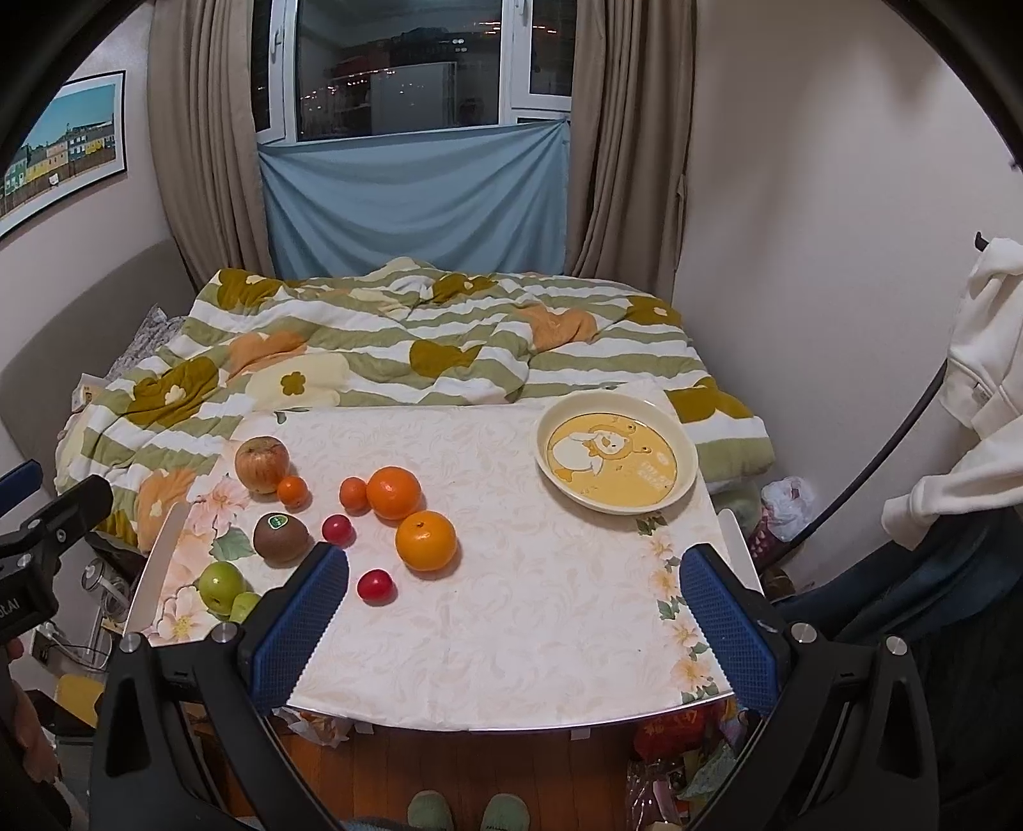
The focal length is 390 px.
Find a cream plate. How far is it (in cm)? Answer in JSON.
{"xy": [612, 451], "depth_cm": 47.6}
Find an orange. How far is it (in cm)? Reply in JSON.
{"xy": [424, 541], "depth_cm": 33.8}
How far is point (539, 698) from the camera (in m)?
0.270
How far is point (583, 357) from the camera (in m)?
0.989
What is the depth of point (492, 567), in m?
0.366
